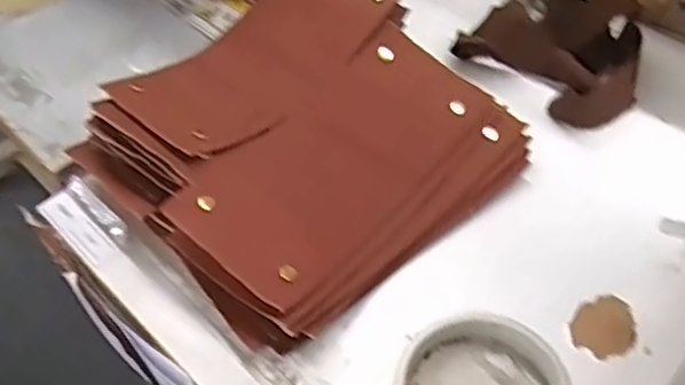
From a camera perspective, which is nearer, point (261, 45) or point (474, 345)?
point (474, 345)

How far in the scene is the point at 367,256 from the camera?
49.4 centimetres

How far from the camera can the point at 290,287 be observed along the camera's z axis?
0.462 meters

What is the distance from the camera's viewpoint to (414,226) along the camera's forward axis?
514 millimetres

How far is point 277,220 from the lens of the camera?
0.494m

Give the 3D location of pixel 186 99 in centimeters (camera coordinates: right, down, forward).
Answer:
(-11.8, -7.0, 53.5)

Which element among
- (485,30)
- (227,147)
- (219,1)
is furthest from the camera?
(219,1)

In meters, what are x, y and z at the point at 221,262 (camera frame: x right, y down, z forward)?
(-0.078, 0.045, 0.457)

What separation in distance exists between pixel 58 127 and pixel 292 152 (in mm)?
218

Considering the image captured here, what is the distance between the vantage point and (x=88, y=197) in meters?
0.562

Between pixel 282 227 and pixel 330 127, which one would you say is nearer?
pixel 282 227

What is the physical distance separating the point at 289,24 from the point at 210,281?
232 millimetres

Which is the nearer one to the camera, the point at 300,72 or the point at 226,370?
the point at 226,370

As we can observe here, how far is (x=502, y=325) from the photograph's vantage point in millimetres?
474

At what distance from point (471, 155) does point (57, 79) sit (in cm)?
38.5

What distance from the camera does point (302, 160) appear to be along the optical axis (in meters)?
0.524

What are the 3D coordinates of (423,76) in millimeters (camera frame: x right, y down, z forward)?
(65, -93, 570)

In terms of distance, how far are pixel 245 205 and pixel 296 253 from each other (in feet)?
0.162

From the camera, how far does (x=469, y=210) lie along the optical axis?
524 millimetres

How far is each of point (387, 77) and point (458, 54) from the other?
96 millimetres

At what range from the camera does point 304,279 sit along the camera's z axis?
0.469 metres

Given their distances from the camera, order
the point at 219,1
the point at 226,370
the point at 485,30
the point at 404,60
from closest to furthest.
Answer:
the point at 226,370, the point at 404,60, the point at 485,30, the point at 219,1

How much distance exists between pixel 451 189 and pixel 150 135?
223 mm
